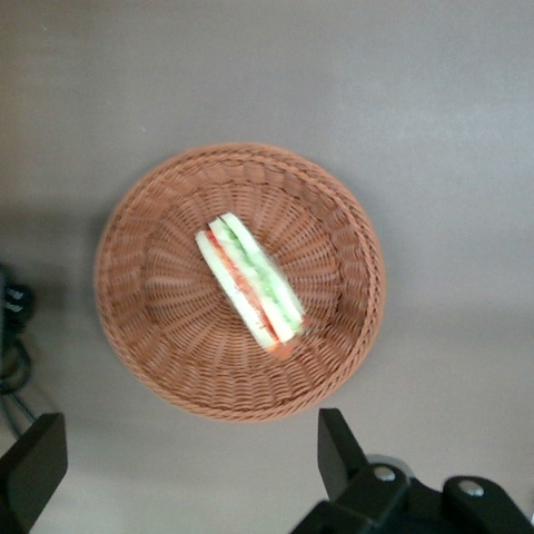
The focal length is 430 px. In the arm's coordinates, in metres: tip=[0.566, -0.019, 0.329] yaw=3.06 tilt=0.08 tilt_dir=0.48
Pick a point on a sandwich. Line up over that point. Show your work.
Sandwich: pixel (249, 284)
Where the gripper would land: (252, 276)
Offset right in the image ≈ -0.003 m
Offset up in the image ≈ -0.006 m
Image right, in the arm's axes = (cos(yaw), sin(yaw)) = (cos(3.06), sin(3.06)) = (-0.997, 0.082)
Image up, in the arm's axes = (-sin(yaw), cos(yaw)) = (-0.082, -0.997)
Move = offset right · image right + offset up · image up = -0.003 · (-0.997, 0.082) + (-0.006) · (-0.082, -0.997) = (0.003, 0.006) m
Target = tip + move = (0.566, -0.019) + (0.003, 0.006) = (0.569, -0.013) m
Length of the move = √(0.003² + 0.006²) = 0.007 m
Lined up before the move (within 0.02 m)? 0.007 < 0.02, so yes
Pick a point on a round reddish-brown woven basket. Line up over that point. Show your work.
Round reddish-brown woven basket: pixel (147, 322)
Where the gripper would land: (252, 276)
Offset right in the image ≈ -0.123 m
Offset up in the image ≈ -0.068 m
Image right, in the arm's axes = (cos(yaw), sin(yaw)) = (cos(3.06), sin(3.06)) = (-0.997, 0.082)
Image up, in the arm's axes = (-sin(yaw), cos(yaw)) = (-0.082, -0.997)
Move = offset right · image right + offset up · image up = -0.123 · (-0.997, 0.082) + (-0.068) · (-0.082, -0.997) = (0.128, 0.058) m
Target = tip + move = (0.566, -0.019) + (0.128, 0.058) = (0.694, 0.039) m
Length of the move = √(0.128² + 0.058²) = 0.141 m
Lined up before the move (within 0.02 m)? 0.141 ≥ 0.02, so no
